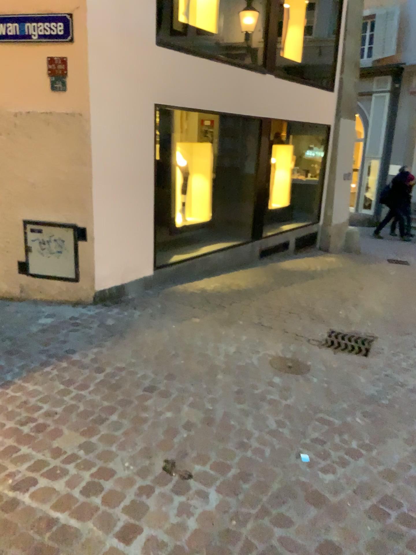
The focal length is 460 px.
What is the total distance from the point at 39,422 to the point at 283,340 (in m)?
2.06

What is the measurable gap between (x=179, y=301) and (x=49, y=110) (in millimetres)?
2080

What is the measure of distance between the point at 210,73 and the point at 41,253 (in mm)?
2573

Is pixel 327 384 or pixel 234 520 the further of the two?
pixel 327 384

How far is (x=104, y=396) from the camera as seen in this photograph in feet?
8.92

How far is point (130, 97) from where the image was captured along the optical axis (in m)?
4.18

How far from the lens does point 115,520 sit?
178 centimetres

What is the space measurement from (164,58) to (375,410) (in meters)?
3.62

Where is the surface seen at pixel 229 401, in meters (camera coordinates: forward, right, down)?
(2.76, 0.13, 0.77)

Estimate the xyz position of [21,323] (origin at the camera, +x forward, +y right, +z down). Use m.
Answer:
(3.83, -1.53, 0.43)

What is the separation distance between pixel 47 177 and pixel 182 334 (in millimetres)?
1855

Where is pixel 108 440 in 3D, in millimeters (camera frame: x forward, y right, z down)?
(2299, -489, 835)

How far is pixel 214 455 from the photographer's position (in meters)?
2.23

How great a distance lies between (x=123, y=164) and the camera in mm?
4285

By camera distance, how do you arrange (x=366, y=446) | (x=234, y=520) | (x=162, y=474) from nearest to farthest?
(x=234, y=520), (x=162, y=474), (x=366, y=446)

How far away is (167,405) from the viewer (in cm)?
267

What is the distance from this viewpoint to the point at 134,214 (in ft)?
14.8

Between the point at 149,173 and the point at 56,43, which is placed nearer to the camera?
the point at 56,43

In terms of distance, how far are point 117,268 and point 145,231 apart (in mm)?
473

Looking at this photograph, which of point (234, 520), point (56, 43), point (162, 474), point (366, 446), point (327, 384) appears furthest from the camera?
point (56, 43)

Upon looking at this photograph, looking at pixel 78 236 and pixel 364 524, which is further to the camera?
pixel 78 236

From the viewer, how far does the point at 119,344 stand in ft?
11.4

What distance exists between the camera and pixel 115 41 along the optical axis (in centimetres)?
394
